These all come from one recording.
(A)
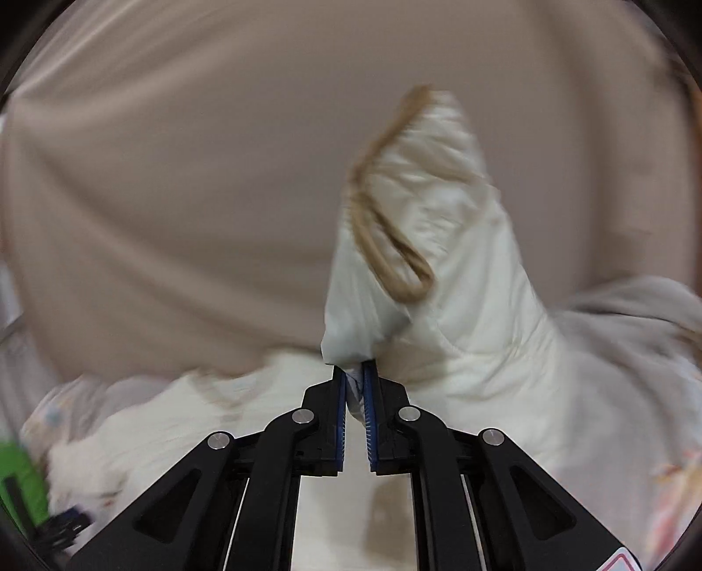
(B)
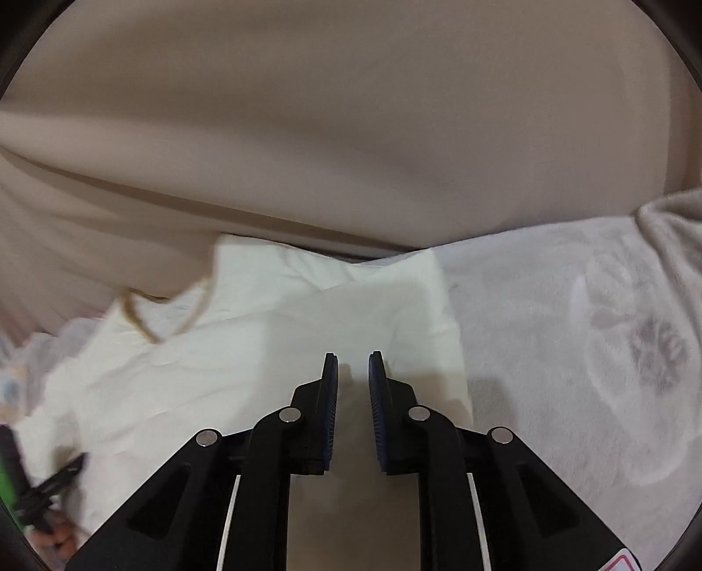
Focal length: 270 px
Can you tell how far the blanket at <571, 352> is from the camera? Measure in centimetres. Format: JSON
{"value_cm": 14.5}

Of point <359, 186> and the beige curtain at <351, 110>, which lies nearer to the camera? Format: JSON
{"value": "beige curtain at <351, 110>"}

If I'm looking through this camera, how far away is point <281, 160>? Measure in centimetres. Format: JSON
{"value_cm": 18.7}

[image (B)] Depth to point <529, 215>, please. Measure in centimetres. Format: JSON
{"value_cm": 23.2}

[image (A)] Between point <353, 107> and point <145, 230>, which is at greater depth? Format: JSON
{"value": "point <145, 230>"}

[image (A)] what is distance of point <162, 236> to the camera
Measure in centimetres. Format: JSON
{"value_cm": 28.1}

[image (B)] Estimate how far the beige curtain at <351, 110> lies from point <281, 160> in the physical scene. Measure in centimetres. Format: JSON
{"value_cm": 6.6}

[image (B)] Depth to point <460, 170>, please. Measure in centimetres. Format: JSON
{"value_cm": 20.2}

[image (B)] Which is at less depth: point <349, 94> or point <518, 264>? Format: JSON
{"value": "point <349, 94>"}

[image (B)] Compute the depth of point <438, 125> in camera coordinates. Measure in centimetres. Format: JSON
{"value_cm": 17.1}

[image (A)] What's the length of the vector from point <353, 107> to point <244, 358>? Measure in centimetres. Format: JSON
{"value_cm": 38.3}

